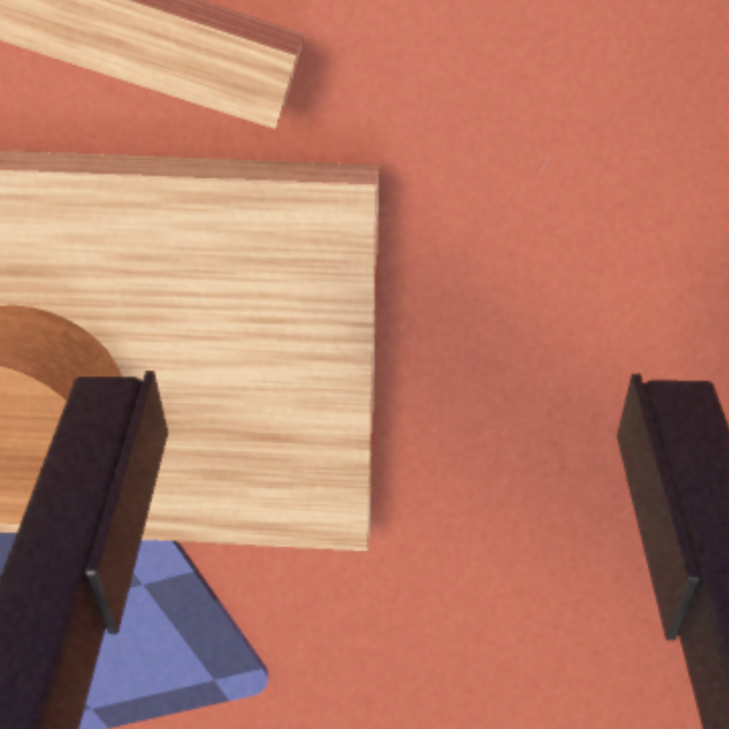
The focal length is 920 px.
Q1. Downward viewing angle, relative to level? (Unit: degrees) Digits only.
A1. 55

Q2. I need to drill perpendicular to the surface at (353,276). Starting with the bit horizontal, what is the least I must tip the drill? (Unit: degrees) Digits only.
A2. 90

